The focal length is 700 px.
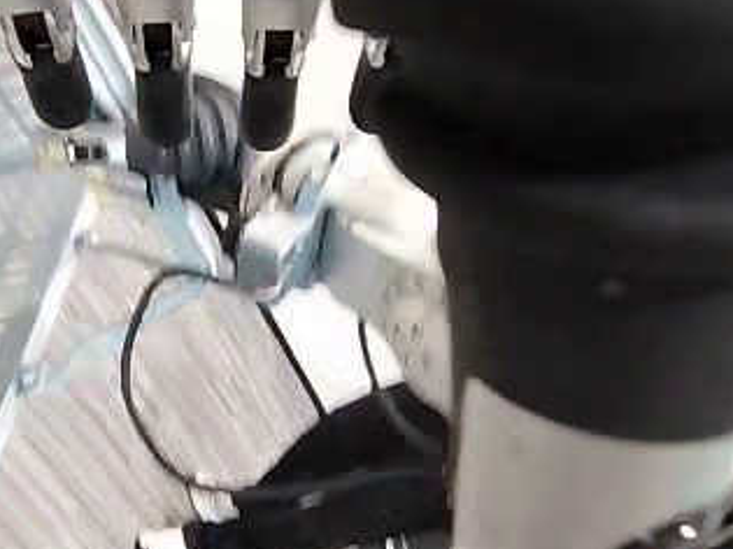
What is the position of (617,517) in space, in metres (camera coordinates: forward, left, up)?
(0.093, -0.030, -0.030)

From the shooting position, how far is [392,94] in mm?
74

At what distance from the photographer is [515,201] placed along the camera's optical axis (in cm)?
6.8

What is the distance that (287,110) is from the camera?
179mm

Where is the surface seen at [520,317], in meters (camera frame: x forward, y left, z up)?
(0.079, -0.016, -0.005)

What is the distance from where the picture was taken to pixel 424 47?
0.214 ft

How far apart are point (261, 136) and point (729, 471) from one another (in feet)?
0.437

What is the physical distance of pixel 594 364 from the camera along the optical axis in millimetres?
79

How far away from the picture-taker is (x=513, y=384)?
0.280 ft

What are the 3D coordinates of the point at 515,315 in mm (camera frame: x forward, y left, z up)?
(79, -15, -4)

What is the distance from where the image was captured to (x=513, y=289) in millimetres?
77

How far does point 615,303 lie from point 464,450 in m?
0.035

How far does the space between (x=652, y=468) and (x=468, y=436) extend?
21mm

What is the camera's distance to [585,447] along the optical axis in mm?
87

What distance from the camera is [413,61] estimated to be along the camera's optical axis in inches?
2.68
